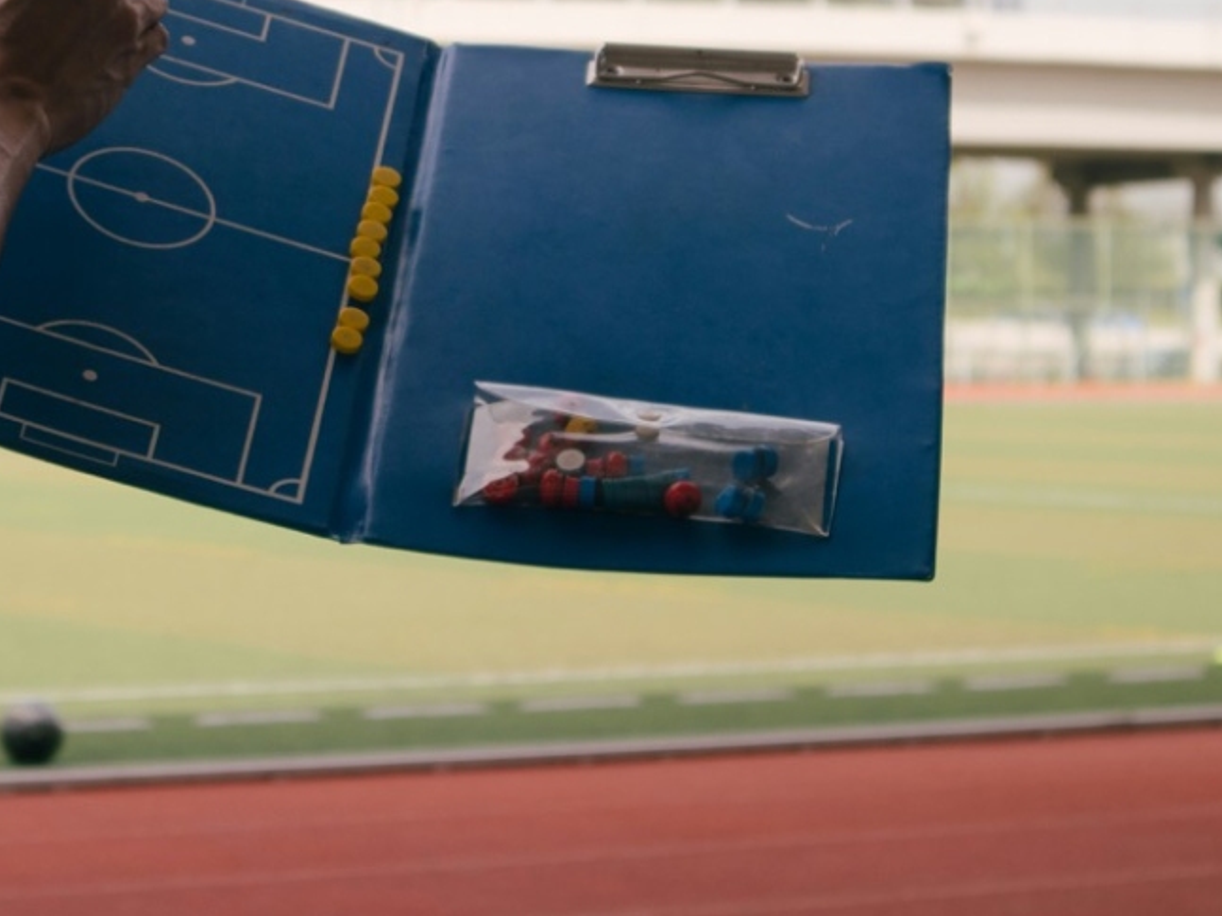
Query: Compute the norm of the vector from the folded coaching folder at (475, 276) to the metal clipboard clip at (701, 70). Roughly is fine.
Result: 15 cm
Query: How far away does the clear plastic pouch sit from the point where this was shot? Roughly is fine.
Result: 166 cm
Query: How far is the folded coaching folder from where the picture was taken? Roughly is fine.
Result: 170 cm
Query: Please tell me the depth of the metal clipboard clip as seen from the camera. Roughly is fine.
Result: 172 cm
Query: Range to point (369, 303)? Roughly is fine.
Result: 172 cm
